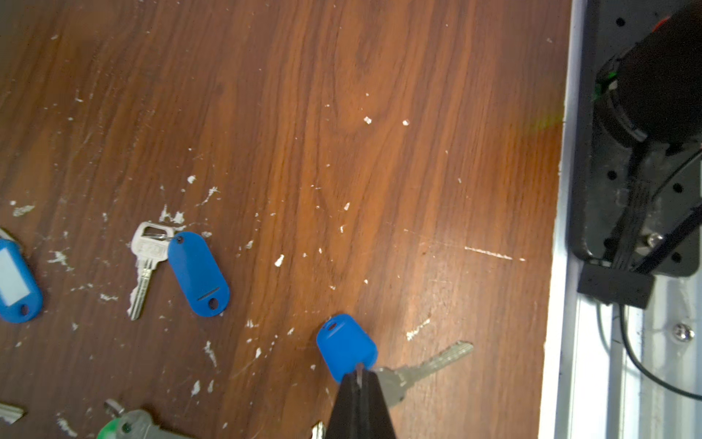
> which direction does the silver key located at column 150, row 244 have to move sideways to be centered in the pic?
a) left
b) right
b) right
> Is it left or right that the blue tag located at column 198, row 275 needs to move in order to be horizontally centred in the image?
a) right
b) left
a) right
> Is the blue tag less than 2 inches wide from edge to edge?
a) Yes
b) No
a) Yes
